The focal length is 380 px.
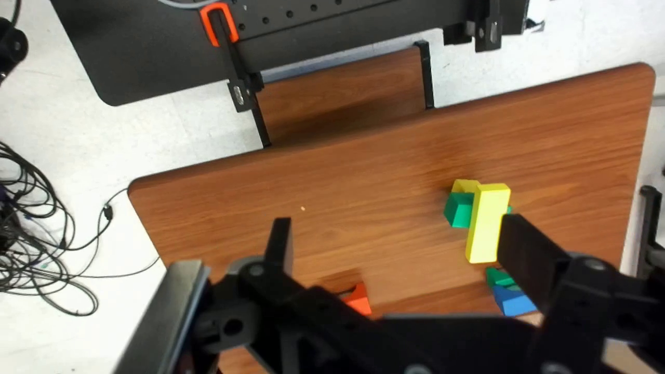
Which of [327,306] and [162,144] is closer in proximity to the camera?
[327,306]

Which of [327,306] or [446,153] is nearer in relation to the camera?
[327,306]

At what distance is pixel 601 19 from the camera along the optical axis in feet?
3.898

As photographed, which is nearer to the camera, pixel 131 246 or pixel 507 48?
pixel 507 48

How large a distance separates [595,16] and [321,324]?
1.478 meters

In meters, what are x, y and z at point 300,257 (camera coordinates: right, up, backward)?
(-0.043, -0.090, -0.493)

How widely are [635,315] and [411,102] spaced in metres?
1.107

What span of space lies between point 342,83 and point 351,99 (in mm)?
57

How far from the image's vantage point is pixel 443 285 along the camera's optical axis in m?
0.542

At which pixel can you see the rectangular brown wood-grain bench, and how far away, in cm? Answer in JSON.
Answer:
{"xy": [364, 172], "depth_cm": 44.4}

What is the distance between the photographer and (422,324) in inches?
3.61

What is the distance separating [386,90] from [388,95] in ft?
0.062

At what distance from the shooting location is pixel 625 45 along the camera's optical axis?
4.043 ft

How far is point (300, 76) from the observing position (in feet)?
3.672

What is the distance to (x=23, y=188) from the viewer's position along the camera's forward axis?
1.242 m

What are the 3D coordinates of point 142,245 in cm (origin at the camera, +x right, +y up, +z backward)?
(-70.0, -21.1, -139.4)

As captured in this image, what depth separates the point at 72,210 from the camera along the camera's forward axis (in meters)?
1.307

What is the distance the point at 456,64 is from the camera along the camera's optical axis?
3.993 ft
